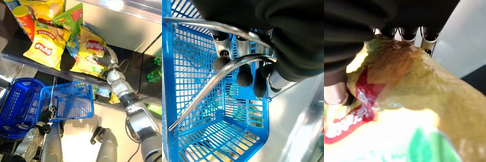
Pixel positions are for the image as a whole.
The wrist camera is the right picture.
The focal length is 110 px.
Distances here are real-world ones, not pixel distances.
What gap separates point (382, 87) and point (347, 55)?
3.1 centimetres

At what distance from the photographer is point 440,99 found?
67 millimetres

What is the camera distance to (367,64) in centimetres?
9.2

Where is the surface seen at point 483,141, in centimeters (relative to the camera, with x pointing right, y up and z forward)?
(3.5, -2.8, 5.2)

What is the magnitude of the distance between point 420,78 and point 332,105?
80 millimetres

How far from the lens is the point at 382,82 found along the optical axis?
79 mm

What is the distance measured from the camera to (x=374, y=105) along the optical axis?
7.1 cm

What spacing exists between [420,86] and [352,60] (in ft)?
0.161

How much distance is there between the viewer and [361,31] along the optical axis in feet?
0.181

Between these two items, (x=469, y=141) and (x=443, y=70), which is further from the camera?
(x=443, y=70)

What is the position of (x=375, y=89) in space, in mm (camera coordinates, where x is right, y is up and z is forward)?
(-21, -7, 76)

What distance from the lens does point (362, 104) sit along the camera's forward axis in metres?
0.082

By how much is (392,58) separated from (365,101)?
4.4cm

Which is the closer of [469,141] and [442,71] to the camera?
[469,141]

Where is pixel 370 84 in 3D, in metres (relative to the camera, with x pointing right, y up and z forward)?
(-0.026, -0.003, 0.078)

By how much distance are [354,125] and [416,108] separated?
4.6 cm

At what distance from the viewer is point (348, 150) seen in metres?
0.062

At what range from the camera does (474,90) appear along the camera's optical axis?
0.245 ft

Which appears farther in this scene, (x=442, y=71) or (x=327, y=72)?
(x=442, y=71)

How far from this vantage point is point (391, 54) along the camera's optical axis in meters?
0.097

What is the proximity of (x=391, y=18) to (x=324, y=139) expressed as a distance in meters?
0.100
